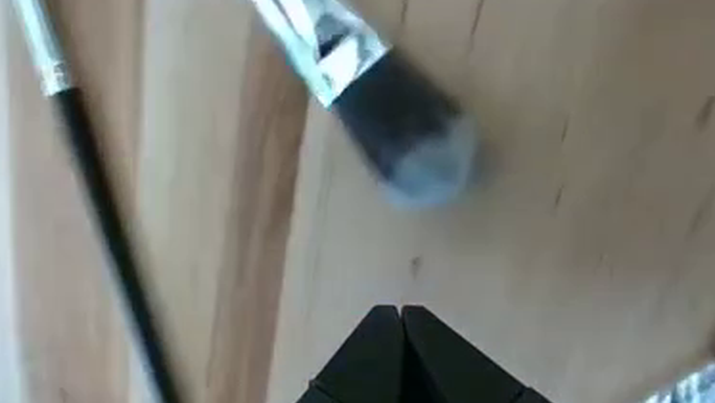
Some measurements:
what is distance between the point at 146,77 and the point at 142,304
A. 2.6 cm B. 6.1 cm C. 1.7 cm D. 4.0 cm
B
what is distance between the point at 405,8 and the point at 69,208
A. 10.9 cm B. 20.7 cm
A
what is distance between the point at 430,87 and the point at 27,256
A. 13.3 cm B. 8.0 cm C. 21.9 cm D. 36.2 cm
A
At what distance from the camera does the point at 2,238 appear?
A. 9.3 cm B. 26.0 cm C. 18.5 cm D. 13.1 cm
C
